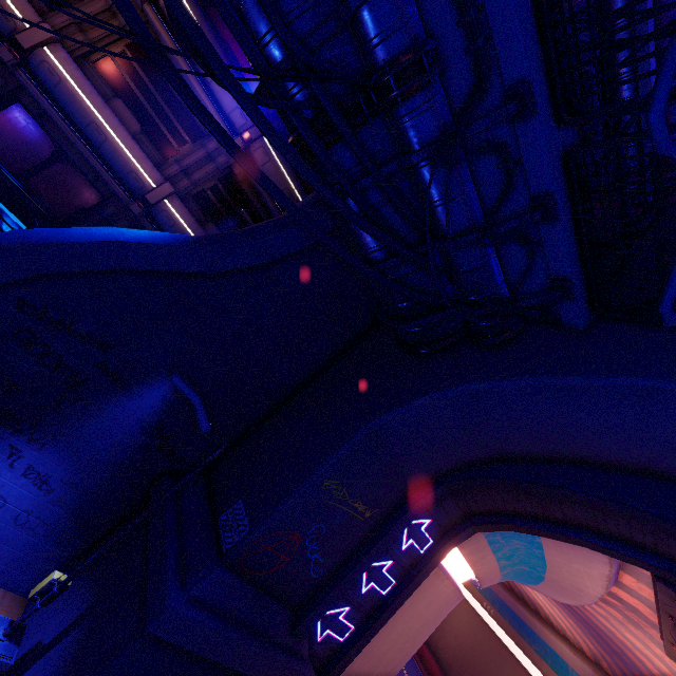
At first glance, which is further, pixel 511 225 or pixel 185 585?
pixel 185 585

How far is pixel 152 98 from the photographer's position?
42.2 feet

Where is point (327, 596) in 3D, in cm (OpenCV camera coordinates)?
(-22, 569, 745)

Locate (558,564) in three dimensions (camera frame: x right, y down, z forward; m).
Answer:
(6.95, 7.15, 10.67)

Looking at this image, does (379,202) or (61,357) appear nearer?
(379,202)

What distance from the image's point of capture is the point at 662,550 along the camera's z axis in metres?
6.72

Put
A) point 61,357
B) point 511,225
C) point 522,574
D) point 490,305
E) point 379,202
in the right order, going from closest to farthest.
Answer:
point 511,225, point 490,305, point 379,202, point 61,357, point 522,574

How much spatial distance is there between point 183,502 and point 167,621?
2.61 m

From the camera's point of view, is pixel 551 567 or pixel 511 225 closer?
pixel 511 225

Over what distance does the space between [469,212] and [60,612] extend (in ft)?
36.1

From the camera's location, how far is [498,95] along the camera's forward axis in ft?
15.3

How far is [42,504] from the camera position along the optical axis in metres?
7.39

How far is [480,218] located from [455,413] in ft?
12.6

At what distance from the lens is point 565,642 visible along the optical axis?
25.6 meters

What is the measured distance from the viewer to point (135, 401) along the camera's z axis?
25.3 ft

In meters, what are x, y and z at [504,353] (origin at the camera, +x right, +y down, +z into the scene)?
(3.29, 0.30, 6.68)

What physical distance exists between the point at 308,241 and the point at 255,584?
24.8ft

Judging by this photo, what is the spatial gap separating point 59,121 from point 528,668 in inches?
1889

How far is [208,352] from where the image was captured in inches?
322

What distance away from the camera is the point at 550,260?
222 inches

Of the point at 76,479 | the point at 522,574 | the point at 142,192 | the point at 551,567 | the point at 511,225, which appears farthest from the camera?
the point at 522,574

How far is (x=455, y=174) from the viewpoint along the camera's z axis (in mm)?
5289

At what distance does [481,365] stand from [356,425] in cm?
283
